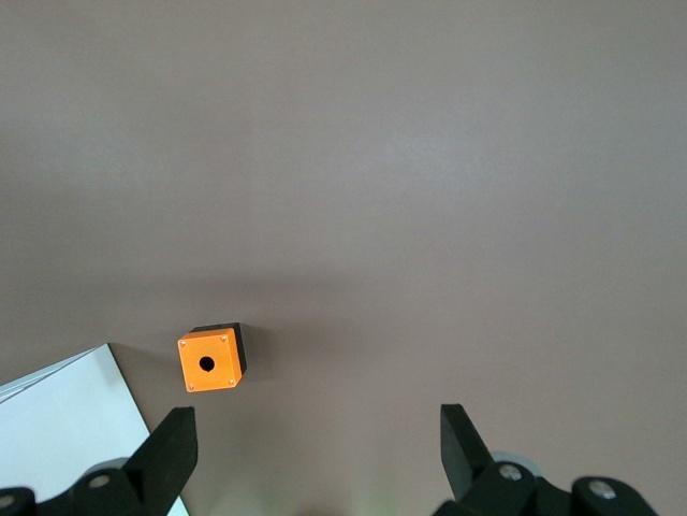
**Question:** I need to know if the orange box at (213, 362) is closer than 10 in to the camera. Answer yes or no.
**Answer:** no

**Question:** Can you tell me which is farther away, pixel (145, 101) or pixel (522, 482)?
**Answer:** pixel (145, 101)

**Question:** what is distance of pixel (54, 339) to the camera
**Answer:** 25.5 in

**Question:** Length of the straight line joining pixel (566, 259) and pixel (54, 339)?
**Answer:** 31.4 in

